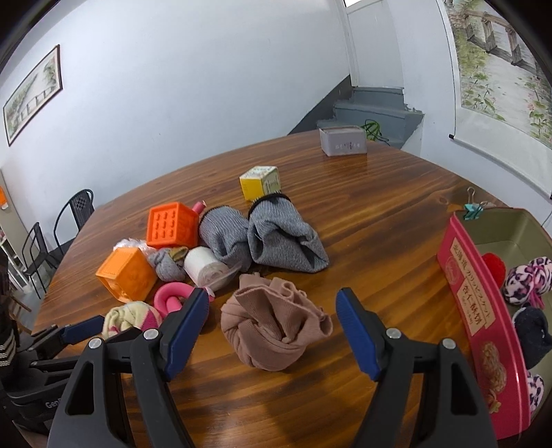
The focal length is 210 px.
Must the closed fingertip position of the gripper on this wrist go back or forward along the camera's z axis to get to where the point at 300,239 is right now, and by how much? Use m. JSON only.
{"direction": "forward", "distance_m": 0.071}

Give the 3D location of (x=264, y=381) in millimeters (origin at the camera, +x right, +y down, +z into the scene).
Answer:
(-5, 110, 132)

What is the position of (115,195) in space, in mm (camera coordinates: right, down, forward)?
(-1518, -385, 1628)

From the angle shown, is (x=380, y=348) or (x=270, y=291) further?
(x=270, y=291)

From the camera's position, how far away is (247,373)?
0.460 feet

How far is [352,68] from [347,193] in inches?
81.13

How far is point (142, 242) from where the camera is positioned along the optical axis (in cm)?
27.5

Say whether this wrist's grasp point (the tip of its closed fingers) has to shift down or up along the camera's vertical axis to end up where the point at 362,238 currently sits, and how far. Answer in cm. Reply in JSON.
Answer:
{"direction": "up", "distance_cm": 3.2}

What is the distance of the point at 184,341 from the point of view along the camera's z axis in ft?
0.256

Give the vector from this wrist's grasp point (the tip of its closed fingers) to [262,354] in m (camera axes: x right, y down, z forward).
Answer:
(-0.006, 0.040, -0.009)

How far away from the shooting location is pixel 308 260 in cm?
20.9

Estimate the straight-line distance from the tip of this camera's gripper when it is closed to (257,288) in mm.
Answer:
27

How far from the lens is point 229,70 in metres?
1.331

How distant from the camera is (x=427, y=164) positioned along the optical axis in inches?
14.63

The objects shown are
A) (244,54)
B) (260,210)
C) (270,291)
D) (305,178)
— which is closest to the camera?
(270,291)

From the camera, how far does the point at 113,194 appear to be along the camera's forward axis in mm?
1616

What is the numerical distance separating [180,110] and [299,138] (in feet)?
4.393

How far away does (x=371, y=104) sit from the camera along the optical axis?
1.494 metres

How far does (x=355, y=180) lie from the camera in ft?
1.162

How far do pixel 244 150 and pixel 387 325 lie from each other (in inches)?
25.58

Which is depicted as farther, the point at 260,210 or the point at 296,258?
the point at 260,210

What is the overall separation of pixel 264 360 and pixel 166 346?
0.076 m

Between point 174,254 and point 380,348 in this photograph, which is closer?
point 380,348

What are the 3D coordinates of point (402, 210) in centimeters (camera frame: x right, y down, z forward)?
(18.8, -3.5, 26.0)

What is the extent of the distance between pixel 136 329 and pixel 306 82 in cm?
207.7

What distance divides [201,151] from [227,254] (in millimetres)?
1753

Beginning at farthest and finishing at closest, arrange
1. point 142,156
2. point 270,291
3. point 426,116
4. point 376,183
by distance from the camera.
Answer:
point 142,156
point 426,116
point 376,183
point 270,291
